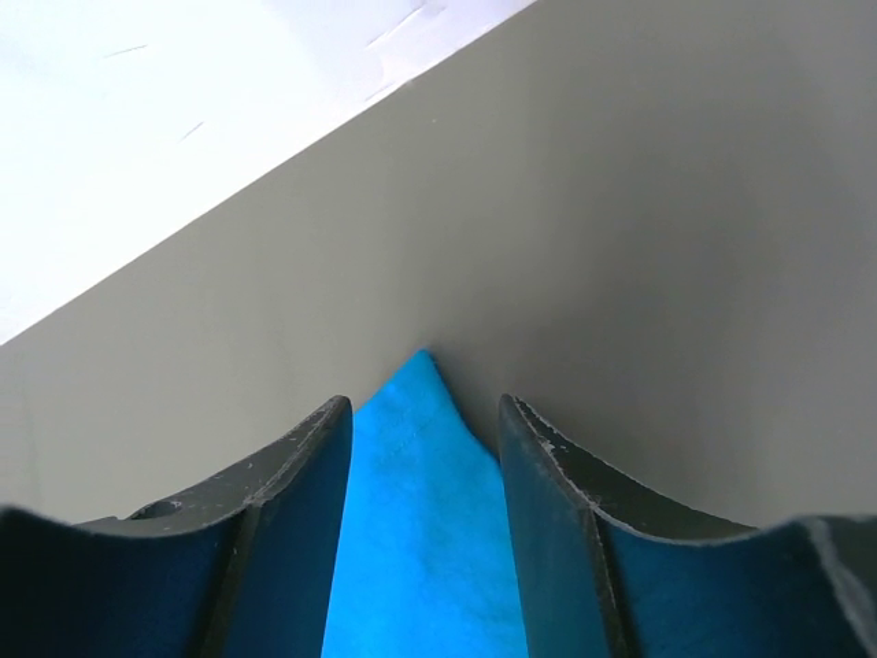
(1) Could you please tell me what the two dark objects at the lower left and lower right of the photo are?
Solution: They are the fingers of the gripper.
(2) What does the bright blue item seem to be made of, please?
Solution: It seems to be made of soft fabric.
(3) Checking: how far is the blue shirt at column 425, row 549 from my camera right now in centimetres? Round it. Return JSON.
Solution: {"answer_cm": 16}
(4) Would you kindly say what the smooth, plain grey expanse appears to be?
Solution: It appears to be a flat surface, possibly a tabletop.
